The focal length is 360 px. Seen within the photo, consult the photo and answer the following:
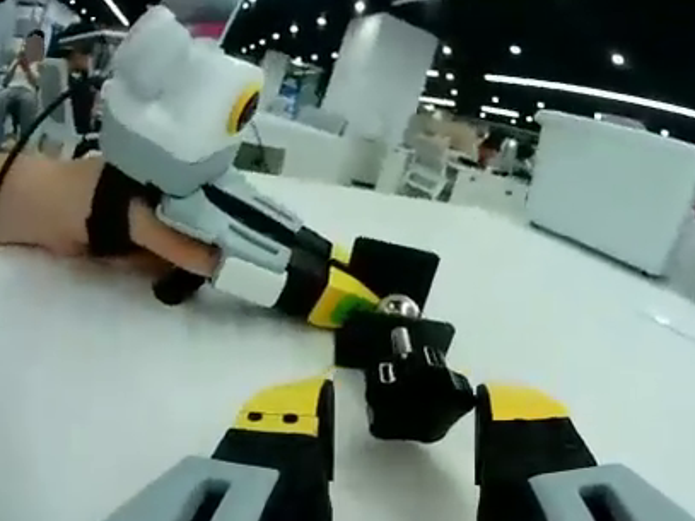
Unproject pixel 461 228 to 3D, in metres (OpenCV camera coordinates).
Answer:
(0.181, -0.050, 0.552)

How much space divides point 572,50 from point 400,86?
2.410 meters

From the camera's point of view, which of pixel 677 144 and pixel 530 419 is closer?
pixel 530 419

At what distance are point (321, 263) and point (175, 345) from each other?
0.086 metres

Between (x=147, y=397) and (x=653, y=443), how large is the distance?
0.244 m

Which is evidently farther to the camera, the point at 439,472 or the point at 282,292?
the point at 282,292

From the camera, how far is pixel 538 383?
7.22 inches

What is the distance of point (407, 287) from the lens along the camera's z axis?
0.207 meters

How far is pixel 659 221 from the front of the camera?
1.656 feet

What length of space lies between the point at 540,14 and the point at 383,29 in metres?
2.032

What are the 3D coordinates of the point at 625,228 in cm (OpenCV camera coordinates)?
(56.2, -4.9, 57.6)

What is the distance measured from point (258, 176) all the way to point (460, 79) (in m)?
4.982

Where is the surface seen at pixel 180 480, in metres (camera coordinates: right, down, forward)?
(-0.036, 0.046, 0.059)

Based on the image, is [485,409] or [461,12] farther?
[461,12]

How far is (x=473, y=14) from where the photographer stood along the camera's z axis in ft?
12.067

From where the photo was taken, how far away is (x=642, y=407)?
0.159 m

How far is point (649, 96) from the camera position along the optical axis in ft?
10.300

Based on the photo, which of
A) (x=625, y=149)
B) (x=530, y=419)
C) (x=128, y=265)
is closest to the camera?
(x=530, y=419)

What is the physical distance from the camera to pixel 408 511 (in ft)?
0.327

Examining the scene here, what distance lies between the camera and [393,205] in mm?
589

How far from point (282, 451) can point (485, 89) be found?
536.3 cm

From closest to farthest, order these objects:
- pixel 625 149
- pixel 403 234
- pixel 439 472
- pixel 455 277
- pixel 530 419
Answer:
pixel 530 419 → pixel 439 472 → pixel 455 277 → pixel 403 234 → pixel 625 149

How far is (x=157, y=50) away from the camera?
0.388 feet
